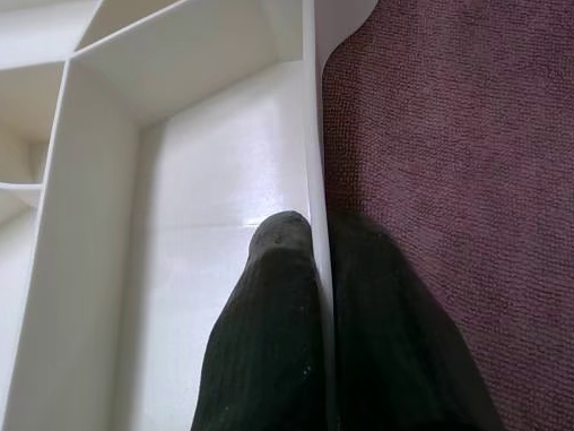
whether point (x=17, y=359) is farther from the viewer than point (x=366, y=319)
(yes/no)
Yes.
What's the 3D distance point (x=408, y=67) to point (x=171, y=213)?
Around 9.0 centimeters.
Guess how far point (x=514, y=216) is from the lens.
Around 12.5 centimeters.
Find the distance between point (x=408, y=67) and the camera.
Around 15.0 centimeters.
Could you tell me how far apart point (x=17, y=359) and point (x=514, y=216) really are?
Around 12.6 centimeters.
